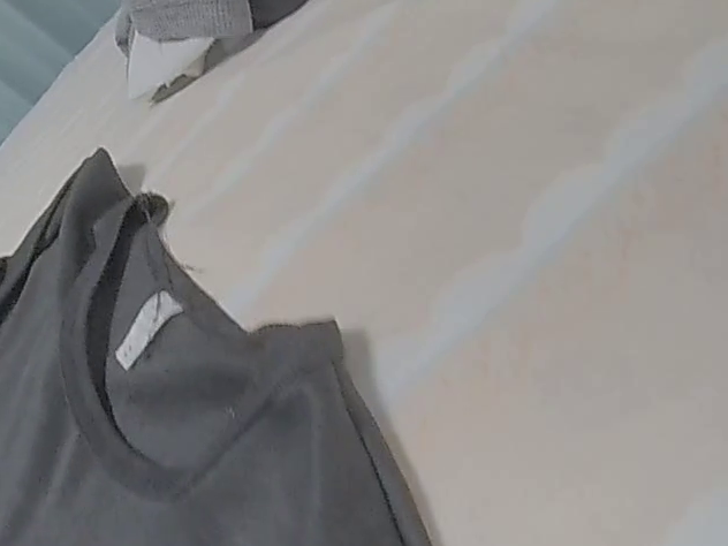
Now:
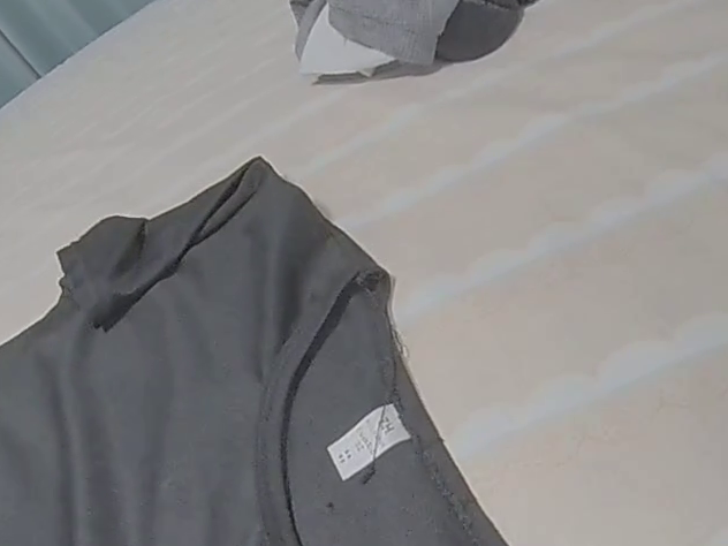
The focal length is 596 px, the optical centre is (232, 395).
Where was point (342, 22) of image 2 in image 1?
[148, 24]
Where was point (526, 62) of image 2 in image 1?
out of view
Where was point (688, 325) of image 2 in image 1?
[619, 127]
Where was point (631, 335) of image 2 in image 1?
[548, 173]
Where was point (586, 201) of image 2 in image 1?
[442, 66]
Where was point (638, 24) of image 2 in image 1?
out of view
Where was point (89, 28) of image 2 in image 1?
out of view
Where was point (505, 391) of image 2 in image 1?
[397, 313]
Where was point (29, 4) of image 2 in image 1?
out of view
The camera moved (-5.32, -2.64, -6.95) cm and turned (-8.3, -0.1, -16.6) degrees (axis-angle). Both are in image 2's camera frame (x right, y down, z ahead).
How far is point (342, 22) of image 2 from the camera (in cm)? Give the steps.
Match in image 1: (148, 24)
Lens distortion: too large to triangulate
Estimated depth ≈ 37.2 cm
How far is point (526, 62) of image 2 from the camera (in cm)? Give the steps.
Match in image 1: out of view, so can't triangulate
Estimated depth ≈ 31.9 cm
